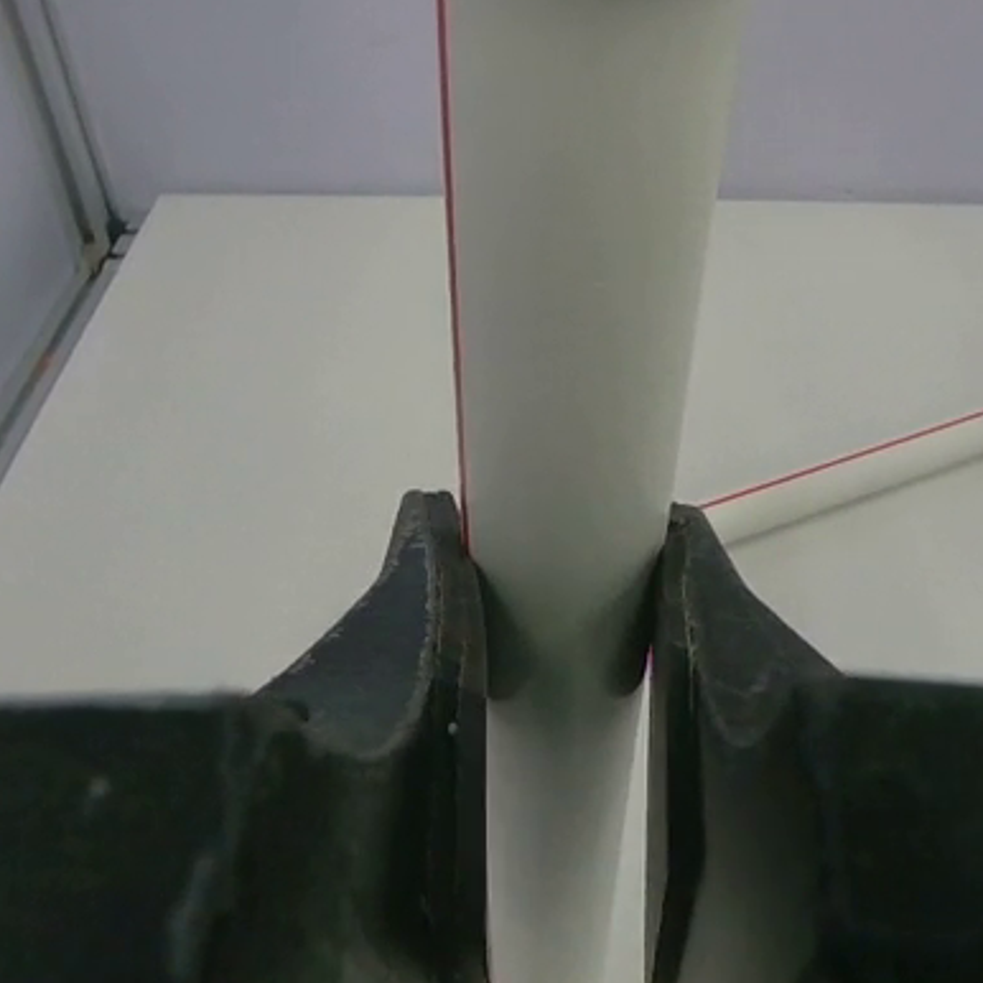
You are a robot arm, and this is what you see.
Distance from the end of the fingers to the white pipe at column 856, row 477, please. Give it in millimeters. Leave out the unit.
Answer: 368
